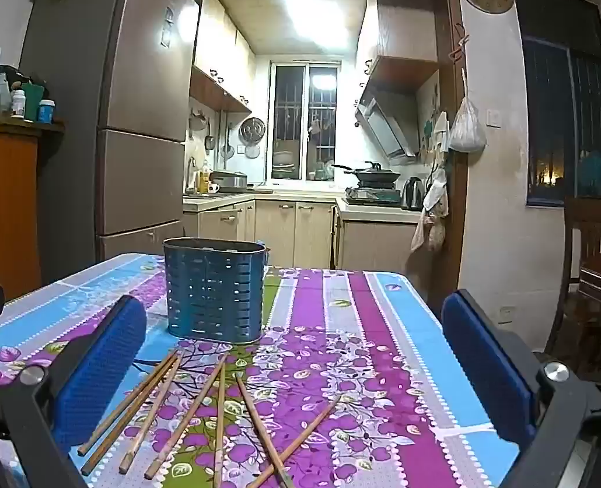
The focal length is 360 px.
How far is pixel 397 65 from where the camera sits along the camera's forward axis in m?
1.88

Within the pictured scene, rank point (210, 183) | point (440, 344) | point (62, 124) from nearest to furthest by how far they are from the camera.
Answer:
point (440, 344), point (62, 124), point (210, 183)

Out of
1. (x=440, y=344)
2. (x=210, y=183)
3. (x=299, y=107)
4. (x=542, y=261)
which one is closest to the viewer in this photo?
(x=440, y=344)

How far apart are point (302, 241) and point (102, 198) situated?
2.52m

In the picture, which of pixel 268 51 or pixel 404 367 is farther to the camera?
pixel 268 51

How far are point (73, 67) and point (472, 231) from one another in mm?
1848

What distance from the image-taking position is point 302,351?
1.648ft

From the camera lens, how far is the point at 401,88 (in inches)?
92.02

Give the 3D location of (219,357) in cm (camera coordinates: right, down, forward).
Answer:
(-11.0, 15.8, 46.9)

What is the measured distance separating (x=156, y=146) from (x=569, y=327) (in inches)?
86.70

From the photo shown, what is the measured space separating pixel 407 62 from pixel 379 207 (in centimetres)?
95.6

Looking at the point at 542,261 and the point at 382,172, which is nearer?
the point at 542,261

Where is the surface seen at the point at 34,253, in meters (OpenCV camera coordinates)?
(-0.907, 0.065, 0.981)

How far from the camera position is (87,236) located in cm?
105.8

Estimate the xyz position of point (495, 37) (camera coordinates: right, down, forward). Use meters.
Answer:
(1.018, -1.020, 1.409)

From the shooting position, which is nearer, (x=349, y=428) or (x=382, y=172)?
(x=349, y=428)

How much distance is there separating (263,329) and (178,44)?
130.7cm

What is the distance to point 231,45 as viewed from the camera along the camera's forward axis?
2724mm

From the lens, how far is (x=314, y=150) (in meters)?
3.87

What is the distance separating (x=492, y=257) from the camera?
63.26 inches

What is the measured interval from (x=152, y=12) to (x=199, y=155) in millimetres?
2189

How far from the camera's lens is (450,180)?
162.4 cm

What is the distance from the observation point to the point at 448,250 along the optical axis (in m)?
1.68
